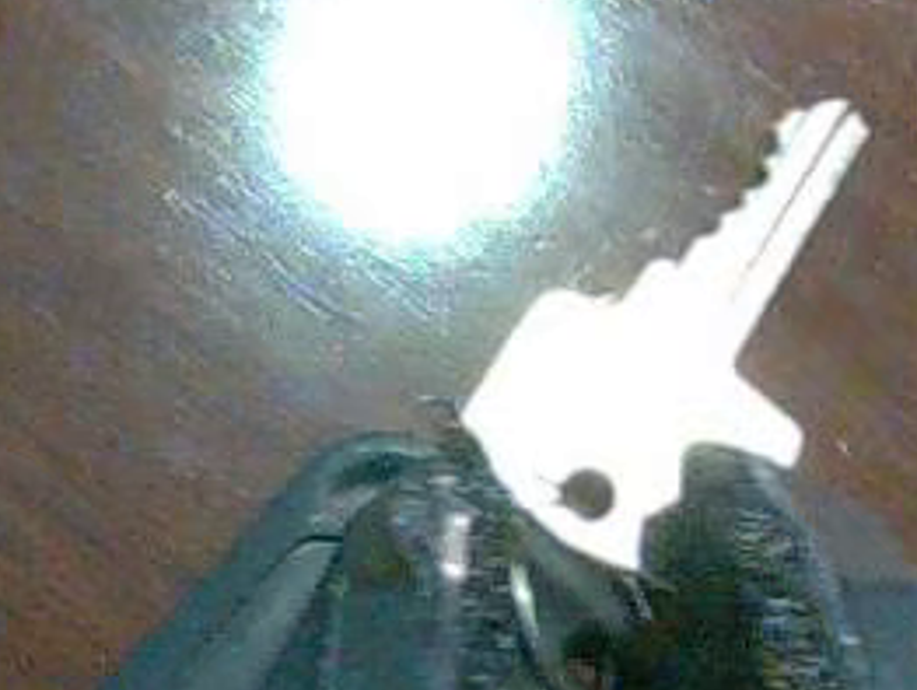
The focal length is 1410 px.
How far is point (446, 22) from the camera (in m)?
0.12
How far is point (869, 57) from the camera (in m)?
0.12
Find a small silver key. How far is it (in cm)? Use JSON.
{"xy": [656, 352], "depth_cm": 11.4}
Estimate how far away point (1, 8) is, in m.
0.12
